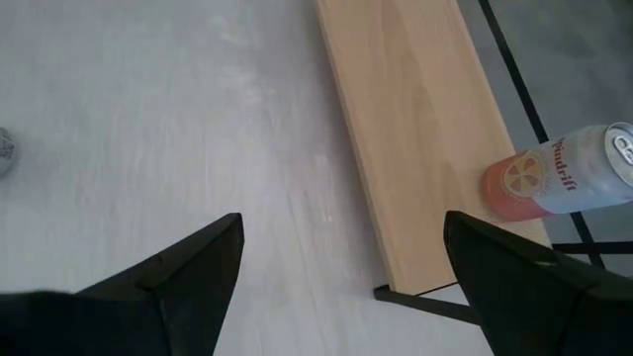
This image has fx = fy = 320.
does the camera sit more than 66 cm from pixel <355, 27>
No
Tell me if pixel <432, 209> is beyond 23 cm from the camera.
Yes
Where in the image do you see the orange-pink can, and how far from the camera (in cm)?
<564, 178>, 25.1 cm
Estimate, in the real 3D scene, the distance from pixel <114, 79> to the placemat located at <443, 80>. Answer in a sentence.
I can't see the placemat here.
